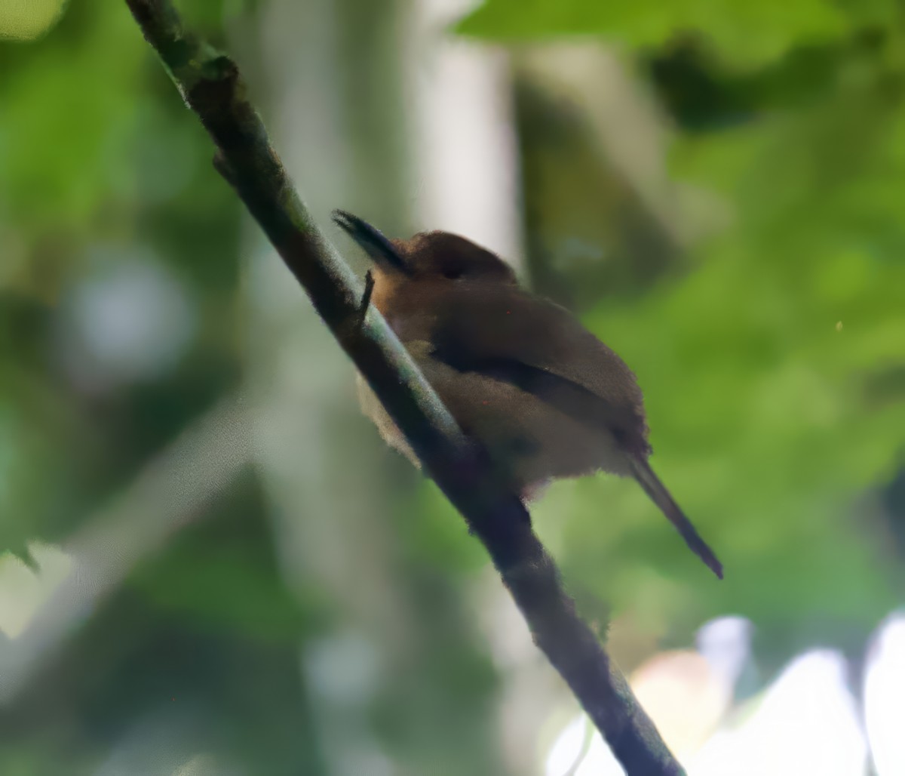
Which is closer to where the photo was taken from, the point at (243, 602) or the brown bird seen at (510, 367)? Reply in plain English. Closer: the brown bird seen at (510, 367)
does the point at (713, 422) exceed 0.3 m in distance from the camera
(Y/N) Y
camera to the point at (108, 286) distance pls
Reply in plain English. 0.440 m, roughly.
